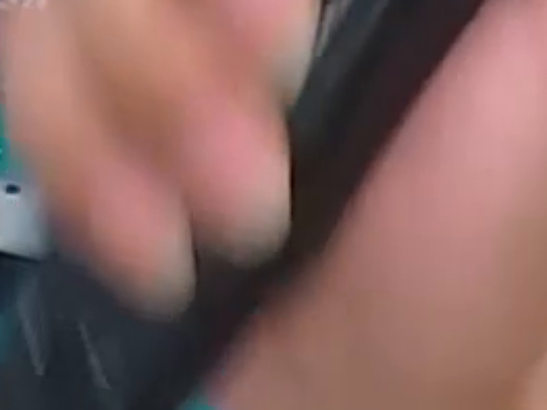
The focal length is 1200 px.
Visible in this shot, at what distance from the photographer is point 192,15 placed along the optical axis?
14.9 centimetres

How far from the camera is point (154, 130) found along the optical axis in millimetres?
150

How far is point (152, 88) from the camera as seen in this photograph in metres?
0.149

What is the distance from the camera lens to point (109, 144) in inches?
5.99

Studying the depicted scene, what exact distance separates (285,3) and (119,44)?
0.021 m

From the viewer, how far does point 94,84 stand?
0.500 ft

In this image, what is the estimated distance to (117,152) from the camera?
5.98 inches

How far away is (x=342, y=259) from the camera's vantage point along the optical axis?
0.175m

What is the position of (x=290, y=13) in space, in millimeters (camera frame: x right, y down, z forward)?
(2, -24, 150)

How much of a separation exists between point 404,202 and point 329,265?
0.016 m

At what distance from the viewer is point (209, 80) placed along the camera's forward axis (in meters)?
0.148

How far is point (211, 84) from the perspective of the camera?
0.487 ft

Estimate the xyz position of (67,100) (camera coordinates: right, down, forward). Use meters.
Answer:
(-0.027, -0.013, 0.155)

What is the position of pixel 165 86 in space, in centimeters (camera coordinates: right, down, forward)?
(-1.3, -1.5, 14.9)
